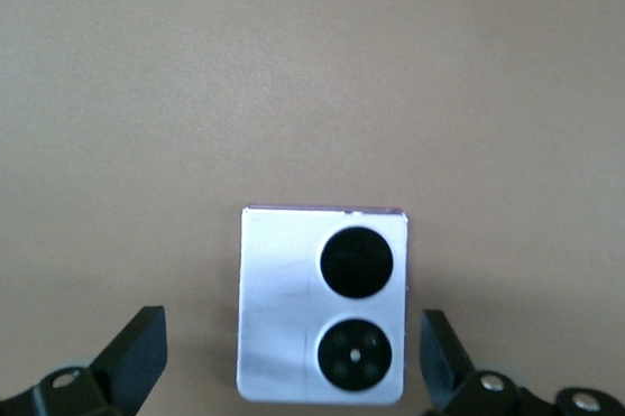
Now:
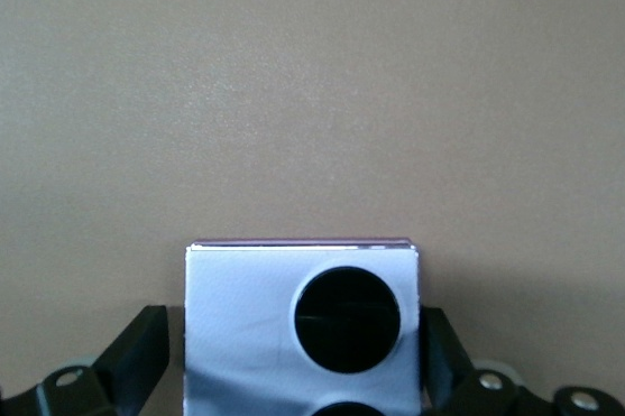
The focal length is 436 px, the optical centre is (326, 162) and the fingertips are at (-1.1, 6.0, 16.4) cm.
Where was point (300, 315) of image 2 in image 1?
[324, 259]
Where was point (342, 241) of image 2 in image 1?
[354, 208]
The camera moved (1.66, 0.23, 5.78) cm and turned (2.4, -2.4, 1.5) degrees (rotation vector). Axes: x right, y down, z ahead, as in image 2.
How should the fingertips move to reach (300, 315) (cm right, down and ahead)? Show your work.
In image 1: (324, 259)
Lens distortion: small
Corrected for the turn = (324, 259) rotated by (-2.4, 2.4, -1.5) degrees = (345, 278)
Shift in x = 345 - 300 = 45 px
Pixels from centre = 345 - 326 = 19 px
Depth = (focal length * move right - pixels from centre * move ahead) / shift = (436 * 1.66 - 19 * 5.78) / 45 = (723.76 - 109.82) / 45 = 613.94 / 45 = 13.6 cm
Right of the camera = (x - centre x) * depth / focal length = (300 - 326) * 13.6 / 436 = -0.8 cm
Down from the camera = (y - centre y) * depth / focal length = (315 - 162) * 13.6 / 436 = 4.8 cm
From the fingertips = (right, down, depth) - fingertips = (-0.8, 4.8, 13.6) - (-1.1, 6.0, 16.4) = (0.3, -1.2, -2.8) cm
Between the fingers? maybe
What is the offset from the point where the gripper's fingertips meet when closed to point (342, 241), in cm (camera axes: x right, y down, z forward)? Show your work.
In image 1: (354, 208)
Lens distortion: small
Corrected for the turn = (354, 208) rotated by (-2.4, 2.4, -1.5) degrees = (374, 226)
Shift in x = 374 - 342 = 32 px
Pixels from centre = 374 - 326 = 48 px
Depth = (focal length * move right - pixels from centre * move ahead) / shift = (436 * 1.66 - 48 * 5.78) / 32 = (723.76 - 277.44) / 32 = 446.32 / 32 = 13.9 cm
Right of the camera = (x - centre x) * depth / focal length = (342 - 326) * 13.9 / 436 = 0.5 cm
Down from the camera = (y - centre y) * depth / focal length = (241 - 162) * 13.9 / 436 = 2.5 cm
From the fingertips = (right, down, depth) - fingertips = (0.5, 2.5, 13.9) - (-1.1, 6.0, 16.4) = (1.6, -3.5, -2.5) cm
Between the fingers? no
